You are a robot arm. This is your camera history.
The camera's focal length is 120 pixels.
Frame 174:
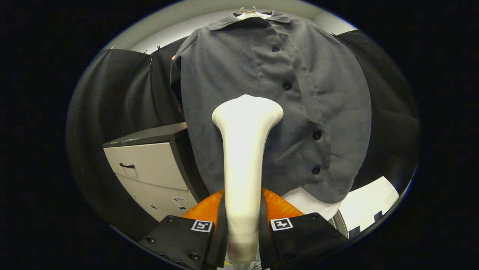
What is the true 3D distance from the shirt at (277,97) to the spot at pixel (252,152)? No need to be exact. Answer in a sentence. Measured in 3D, the distance from the shirt at (277,97) to the spot at pixel (252,152) is 5in.
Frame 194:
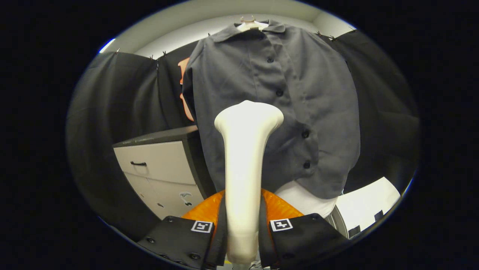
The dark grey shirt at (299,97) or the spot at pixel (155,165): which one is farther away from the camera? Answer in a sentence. Depth comparison of the dark grey shirt at (299,97) and the spot at pixel (155,165): the farther is the spot at pixel (155,165).
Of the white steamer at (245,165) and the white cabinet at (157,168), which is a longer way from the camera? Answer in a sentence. Looking at the white steamer at (245,165) and the white cabinet at (157,168), the one further back is the white cabinet.
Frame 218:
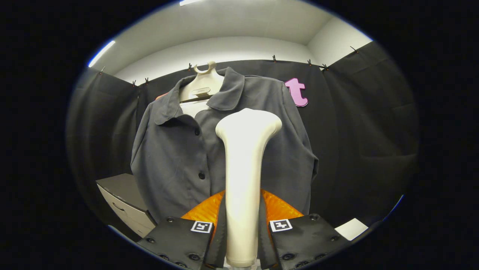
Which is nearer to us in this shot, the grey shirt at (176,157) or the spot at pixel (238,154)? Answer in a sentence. Of the grey shirt at (176,157) and the spot at pixel (238,154), the shallower in depth is the spot at pixel (238,154).
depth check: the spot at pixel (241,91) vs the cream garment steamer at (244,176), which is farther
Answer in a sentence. Of the two, the spot at pixel (241,91) and the cream garment steamer at (244,176), the farther is the spot at pixel (241,91).
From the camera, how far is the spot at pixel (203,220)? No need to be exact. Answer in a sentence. By my estimate, the spot at pixel (203,220) is 3in from the camera.
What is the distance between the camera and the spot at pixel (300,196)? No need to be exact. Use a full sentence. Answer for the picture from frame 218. The distance from the camera to the spot at pixel (300,196) comes out to 7in.
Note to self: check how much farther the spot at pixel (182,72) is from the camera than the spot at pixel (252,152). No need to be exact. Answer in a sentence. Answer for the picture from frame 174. Measured from the camera, the spot at pixel (182,72) sits behind the spot at pixel (252,152) by 2in.
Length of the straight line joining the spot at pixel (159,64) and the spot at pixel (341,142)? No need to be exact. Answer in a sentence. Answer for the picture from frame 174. The 3D distance between the spot at pixel (159,64) and the spot at pixel (341,142) comes to 57in.
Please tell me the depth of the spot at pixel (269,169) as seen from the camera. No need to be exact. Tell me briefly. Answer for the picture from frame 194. The depth of the spot at pixel (269,169) is 10in.
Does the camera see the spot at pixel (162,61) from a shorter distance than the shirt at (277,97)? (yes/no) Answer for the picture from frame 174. no
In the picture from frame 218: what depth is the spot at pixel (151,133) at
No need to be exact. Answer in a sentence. Relative to the camera, the spot at pixel (151,133) sits at a depth of 9in.
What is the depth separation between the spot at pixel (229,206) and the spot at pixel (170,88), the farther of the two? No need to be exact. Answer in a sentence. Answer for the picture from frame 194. Compared with the spot at pixel (229,206), the spot at pixel (170,88) is farther from the lens by 34in.
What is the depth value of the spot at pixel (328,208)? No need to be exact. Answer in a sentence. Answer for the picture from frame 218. The spot at pixel (328,208) appears at a camera distance of 25in.
